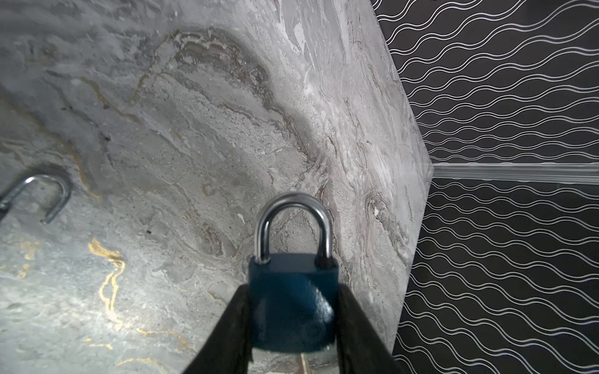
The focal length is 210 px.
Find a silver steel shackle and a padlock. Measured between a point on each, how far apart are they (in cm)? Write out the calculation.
Silver steel shackle: at (292, 199), depth ≈ 8.6 cm
Padlock: at (294, 281), depth ≈ 8.2 cm
Offset in the image plane ≈ 3.0 cm
Depth offset = 8.6 − 8.2 = 0.4 cm
Straight-line distance = √(offset in the image plane² + depth offset²) = √(3.0² + 0.4²) = 3.0 cm
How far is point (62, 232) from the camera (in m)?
0.151
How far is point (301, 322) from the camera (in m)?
0.082
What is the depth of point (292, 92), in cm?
29.0
